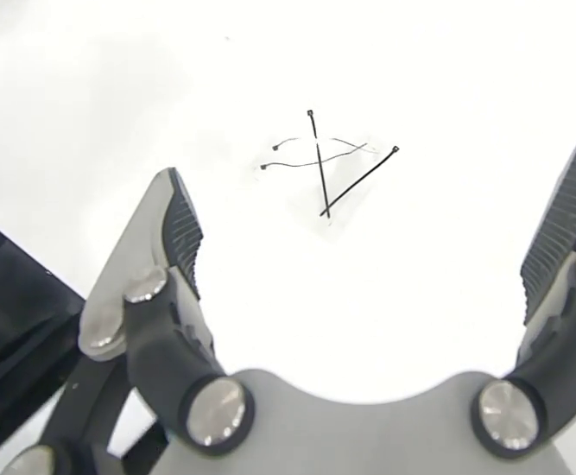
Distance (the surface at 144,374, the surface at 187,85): 305 mm
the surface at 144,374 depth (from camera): 83 mm
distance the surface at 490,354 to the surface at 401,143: 233 mm
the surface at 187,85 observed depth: 337 mm
